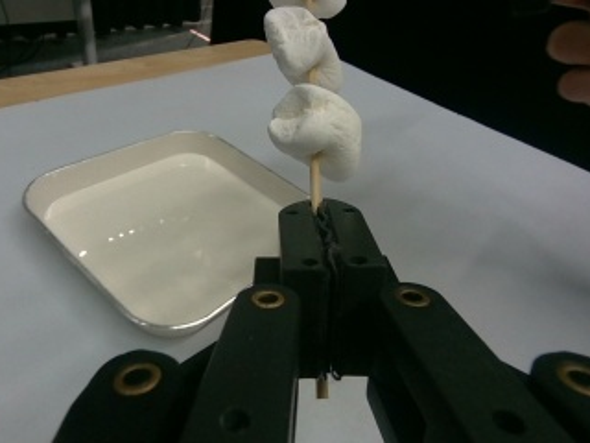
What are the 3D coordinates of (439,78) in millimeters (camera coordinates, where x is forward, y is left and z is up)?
(814, -290, 288)

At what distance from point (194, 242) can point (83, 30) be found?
1559mm

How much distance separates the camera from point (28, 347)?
0.18 m

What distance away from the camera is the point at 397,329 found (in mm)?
67

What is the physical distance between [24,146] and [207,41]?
82.37 inches

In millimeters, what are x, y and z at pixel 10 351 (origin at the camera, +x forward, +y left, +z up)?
(177, 132, -60)

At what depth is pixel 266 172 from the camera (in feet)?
0.97

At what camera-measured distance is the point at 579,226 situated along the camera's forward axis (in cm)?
37.8

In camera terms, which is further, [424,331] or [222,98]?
[222,98]

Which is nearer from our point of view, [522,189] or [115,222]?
[115,222]

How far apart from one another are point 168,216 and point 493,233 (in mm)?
260

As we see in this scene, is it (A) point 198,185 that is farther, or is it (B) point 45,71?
(B) point 45,71

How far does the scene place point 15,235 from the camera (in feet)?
0.74

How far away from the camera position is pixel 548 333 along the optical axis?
26.4 cm

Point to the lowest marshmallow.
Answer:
(316,130)

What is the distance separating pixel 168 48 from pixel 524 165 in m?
1.92

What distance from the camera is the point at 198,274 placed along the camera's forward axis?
23.3 cm

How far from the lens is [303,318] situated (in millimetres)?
79

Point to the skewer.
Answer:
(314, 181)
